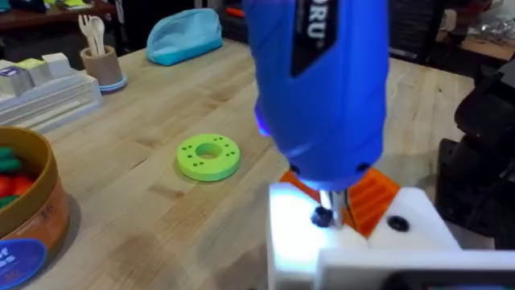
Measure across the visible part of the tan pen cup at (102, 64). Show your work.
Physical size ≈ 5.6 cm
Edges: (86, 70), (117, 60)
Size in pixels = sqrt((117 - 86)^2 + (70 - 60)^2) = 33 px
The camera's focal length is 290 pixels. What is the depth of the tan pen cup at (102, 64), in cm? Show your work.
Distance from the camera = focal length * physical size / size in pixels = 290 * 5.6 / 33 = 49.2 cm
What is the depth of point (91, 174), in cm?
38.7
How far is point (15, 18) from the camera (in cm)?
115.6
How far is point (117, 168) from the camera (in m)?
0.40
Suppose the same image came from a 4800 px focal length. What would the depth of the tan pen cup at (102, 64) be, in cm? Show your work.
Distance from the camera = focal length * physical size / size in pixels = 4800 * 5.6 / 33 = 814.5 cm
